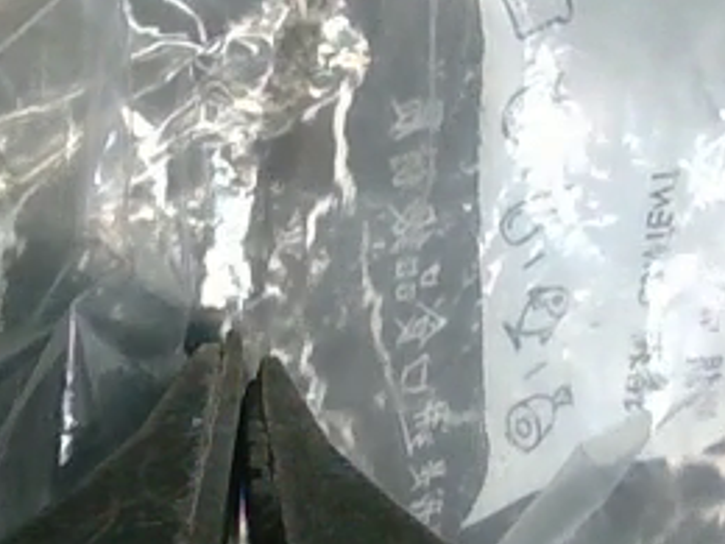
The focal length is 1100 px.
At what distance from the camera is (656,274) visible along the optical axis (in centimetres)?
19.3

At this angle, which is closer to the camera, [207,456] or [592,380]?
[207,456]

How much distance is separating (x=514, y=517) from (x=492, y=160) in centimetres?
6.5

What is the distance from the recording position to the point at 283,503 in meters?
0.09

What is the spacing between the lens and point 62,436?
0.14 meters

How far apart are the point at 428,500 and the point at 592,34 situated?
0.08 metres

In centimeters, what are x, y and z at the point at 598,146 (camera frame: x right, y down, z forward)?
(3.7, -2.0, 17.7)

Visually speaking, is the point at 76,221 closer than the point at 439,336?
Yes

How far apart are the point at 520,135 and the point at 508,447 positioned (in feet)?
0.18

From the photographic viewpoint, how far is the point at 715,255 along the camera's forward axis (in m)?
0.20

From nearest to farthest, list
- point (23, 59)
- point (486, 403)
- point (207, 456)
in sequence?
1. point (207, 456)
2. point (23, 59)
3. point (486, 403)

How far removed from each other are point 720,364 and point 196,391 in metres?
0.12

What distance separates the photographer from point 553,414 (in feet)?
0.62

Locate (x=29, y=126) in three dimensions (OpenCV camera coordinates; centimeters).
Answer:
(-4.0, -1.7, 12.8)

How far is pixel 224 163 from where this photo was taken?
0.472 feet

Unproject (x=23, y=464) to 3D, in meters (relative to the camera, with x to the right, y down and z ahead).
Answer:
(-0.044, 0.025, 0.139)

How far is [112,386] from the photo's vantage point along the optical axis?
143mm

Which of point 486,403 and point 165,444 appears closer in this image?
point 165,444

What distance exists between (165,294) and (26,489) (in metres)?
0.03

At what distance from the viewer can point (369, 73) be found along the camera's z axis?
15.3cm

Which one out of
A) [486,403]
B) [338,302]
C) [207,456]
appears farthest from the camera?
[486,403]

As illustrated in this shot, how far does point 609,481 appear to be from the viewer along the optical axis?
20.4cm
